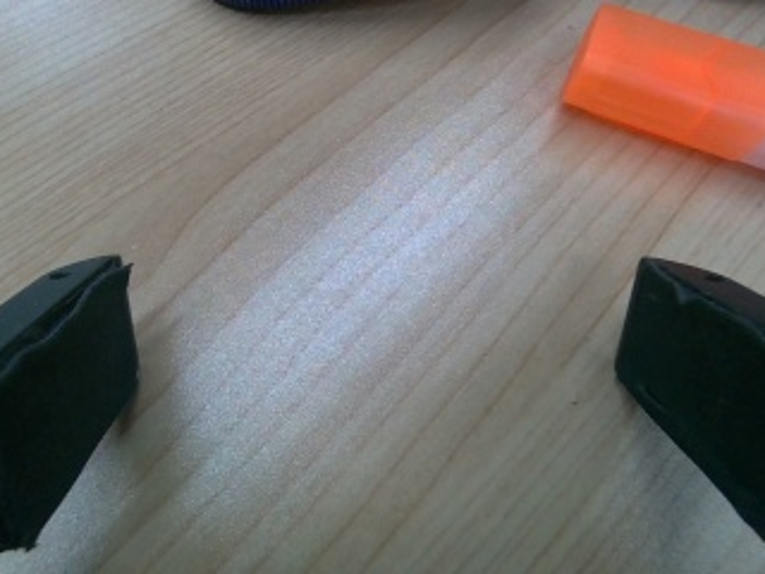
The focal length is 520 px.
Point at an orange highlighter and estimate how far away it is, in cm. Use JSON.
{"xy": [715, 99], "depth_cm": 10.6}
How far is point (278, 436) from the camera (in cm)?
9.3
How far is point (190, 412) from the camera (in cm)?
9.5
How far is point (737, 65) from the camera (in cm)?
10.8
